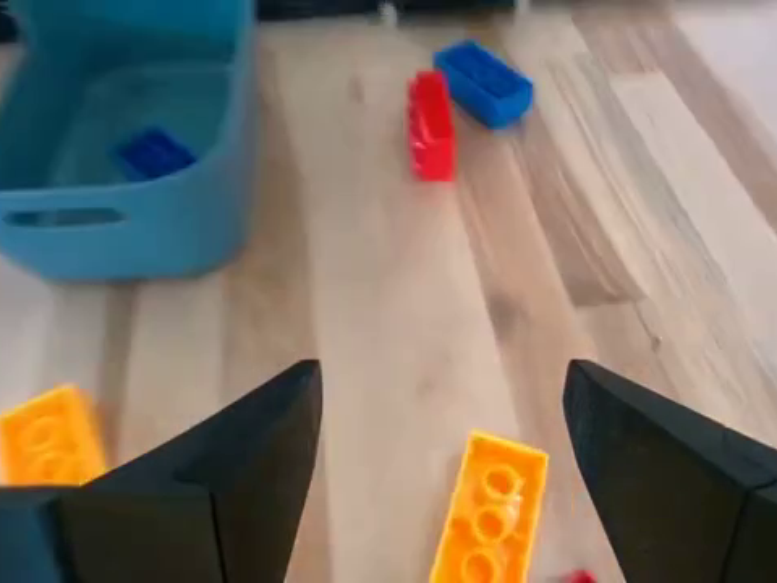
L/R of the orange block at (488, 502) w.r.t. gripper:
right
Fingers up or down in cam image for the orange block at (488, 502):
down
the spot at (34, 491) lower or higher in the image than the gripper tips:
lower
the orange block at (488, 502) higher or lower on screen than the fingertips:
lower
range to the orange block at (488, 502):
19.3 cm
